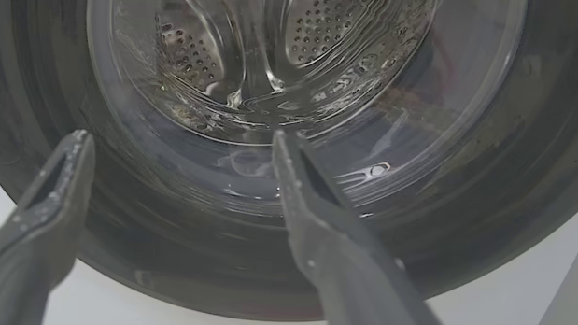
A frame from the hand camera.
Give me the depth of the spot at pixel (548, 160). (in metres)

roughly 0.391 m

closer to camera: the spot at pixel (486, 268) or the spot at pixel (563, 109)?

the spot at pixel (563, 109)

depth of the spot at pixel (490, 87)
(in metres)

roughly 0.379 m

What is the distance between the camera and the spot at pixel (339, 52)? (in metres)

roughly 0.419 m

